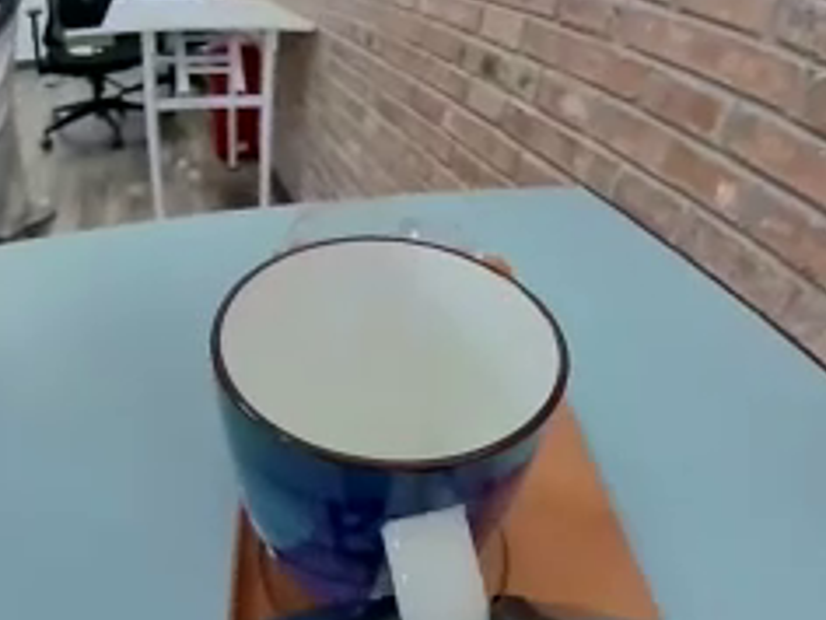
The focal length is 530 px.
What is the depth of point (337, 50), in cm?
129.6
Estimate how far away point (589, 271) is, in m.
0.489
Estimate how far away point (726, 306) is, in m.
0.485
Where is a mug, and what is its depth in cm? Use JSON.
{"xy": [351, 464], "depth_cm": 10.2}
